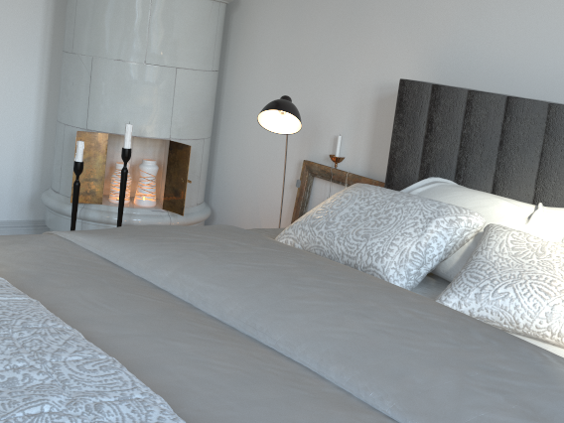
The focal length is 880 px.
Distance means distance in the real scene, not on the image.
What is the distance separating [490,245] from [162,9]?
2.15 meters

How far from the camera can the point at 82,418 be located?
1.17 m

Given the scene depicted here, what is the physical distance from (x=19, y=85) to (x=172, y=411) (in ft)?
10.9

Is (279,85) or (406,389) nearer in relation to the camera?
(406,389)

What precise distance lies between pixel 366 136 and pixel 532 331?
1729 mm

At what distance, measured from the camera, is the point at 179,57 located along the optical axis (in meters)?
3.86

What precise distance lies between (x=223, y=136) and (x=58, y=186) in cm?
83

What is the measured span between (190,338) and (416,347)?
0.42 meters

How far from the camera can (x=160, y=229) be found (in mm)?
2402

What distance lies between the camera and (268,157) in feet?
13.4

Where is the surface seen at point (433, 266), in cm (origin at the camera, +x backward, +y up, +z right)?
(-227, -14, 39)

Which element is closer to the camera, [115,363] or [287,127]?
[115,363]

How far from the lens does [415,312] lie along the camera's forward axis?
1802 mm

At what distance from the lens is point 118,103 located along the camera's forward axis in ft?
12.6

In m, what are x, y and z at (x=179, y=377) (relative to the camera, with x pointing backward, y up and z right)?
(-1.45, -0.27, -0.17)

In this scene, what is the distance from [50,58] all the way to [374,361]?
323 centimetres

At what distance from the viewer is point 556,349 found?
1.93 meters

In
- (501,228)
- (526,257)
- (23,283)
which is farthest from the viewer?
(501,228)

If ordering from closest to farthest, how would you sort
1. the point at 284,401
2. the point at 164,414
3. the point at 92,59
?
the point at 164,414 → the point at 284,401 → the point at 92,59

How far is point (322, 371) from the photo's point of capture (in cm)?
156

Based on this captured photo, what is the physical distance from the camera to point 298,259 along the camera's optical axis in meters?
2.10

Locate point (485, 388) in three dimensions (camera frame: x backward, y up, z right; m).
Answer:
(-1.50, -0.31, 0.35)

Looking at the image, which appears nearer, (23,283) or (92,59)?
(23,283)
